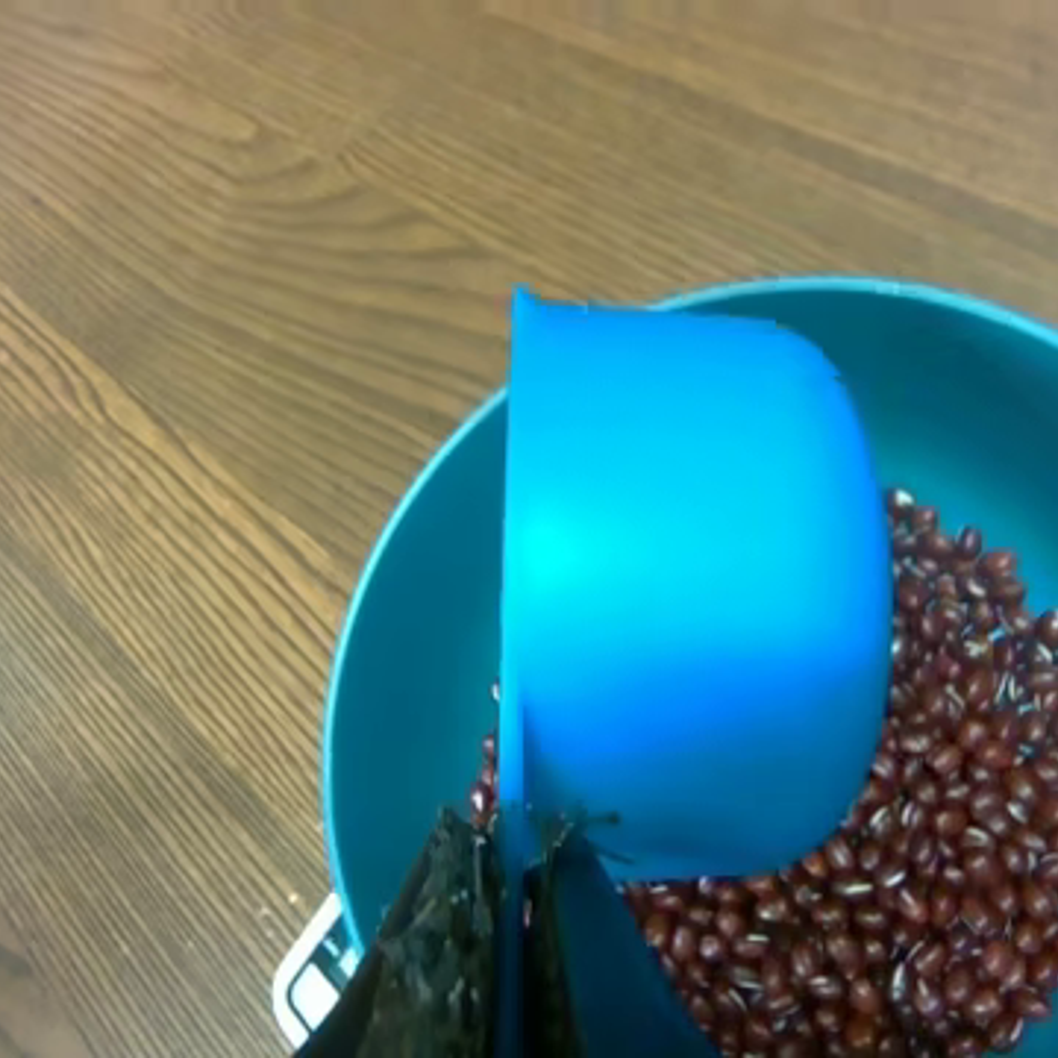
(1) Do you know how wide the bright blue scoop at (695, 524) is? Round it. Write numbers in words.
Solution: five centimetres
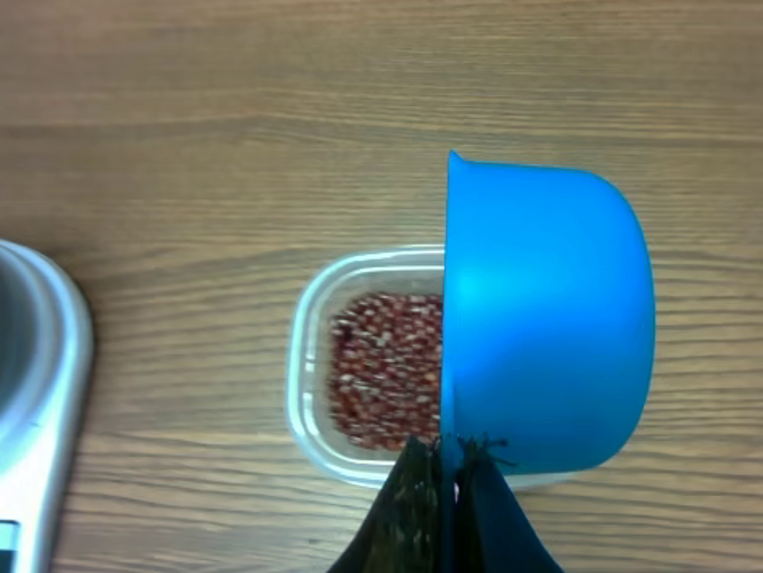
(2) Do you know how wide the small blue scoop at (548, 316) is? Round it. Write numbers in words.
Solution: five centimetres
